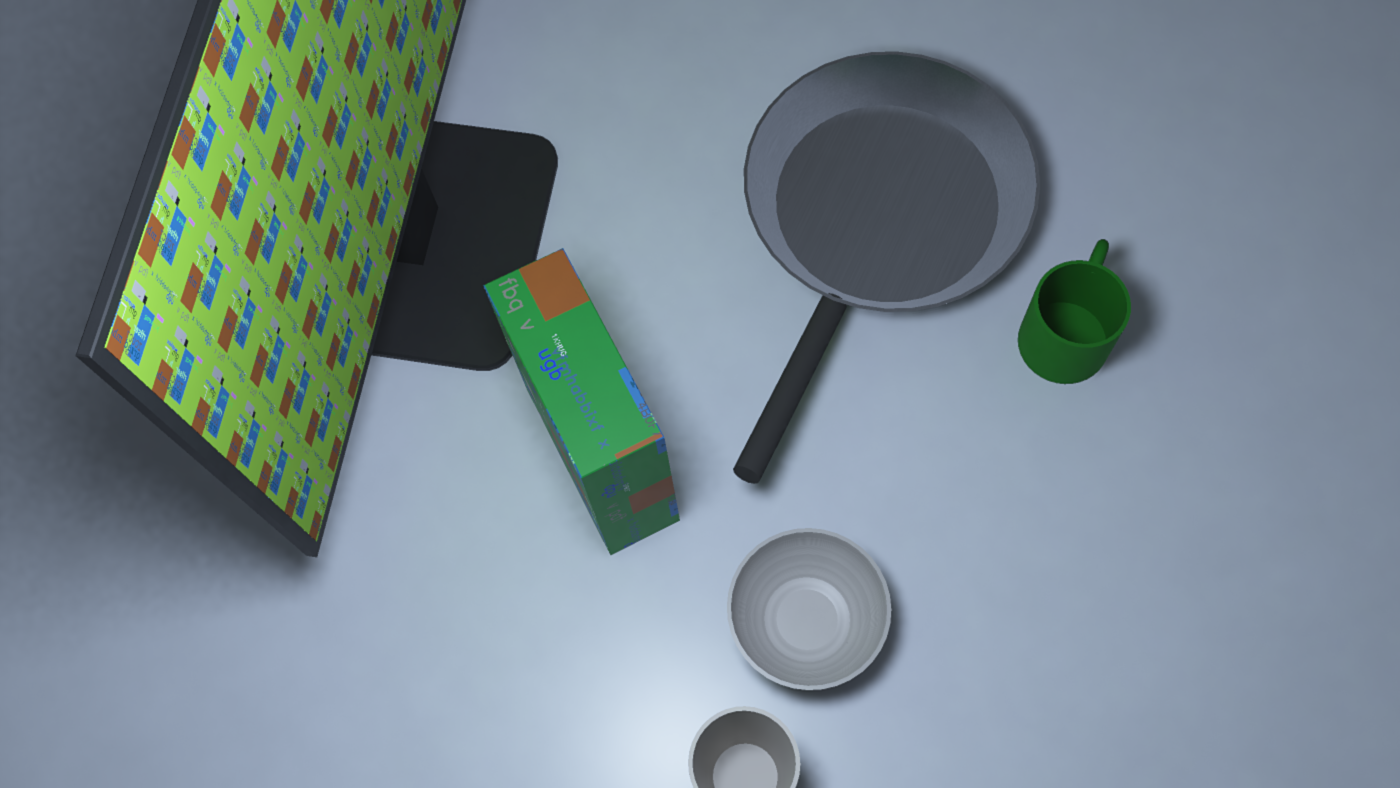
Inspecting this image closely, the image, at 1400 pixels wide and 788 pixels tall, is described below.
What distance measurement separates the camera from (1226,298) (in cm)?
118.8

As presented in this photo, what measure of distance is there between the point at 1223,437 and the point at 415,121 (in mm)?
672

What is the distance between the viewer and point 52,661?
3.671 feet

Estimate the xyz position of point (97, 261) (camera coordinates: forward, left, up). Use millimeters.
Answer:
(1240, 511, 112)

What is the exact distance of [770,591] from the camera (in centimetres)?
111.0

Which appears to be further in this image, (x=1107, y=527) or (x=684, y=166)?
(x=684, y=166)

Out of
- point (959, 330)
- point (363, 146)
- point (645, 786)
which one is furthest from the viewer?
point (959, 330)

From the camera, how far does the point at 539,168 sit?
1244 mm

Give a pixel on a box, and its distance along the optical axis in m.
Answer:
[586, 400], 0.963 m

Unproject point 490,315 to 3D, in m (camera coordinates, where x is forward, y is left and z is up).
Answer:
(1.197, 0.171, 0.064)

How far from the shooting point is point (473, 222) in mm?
1228

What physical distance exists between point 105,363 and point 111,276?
0.042 metres

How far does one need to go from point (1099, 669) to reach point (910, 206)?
0.405m

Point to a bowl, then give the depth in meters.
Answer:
(809, 609), 1.107 meters

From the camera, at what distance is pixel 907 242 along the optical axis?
121.2cm

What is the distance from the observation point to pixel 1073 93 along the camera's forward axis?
1.261 m

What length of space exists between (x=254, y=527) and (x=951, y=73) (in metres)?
0.679

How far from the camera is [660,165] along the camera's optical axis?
1.252 meters

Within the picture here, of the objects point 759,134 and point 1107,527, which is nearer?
point 1107,527
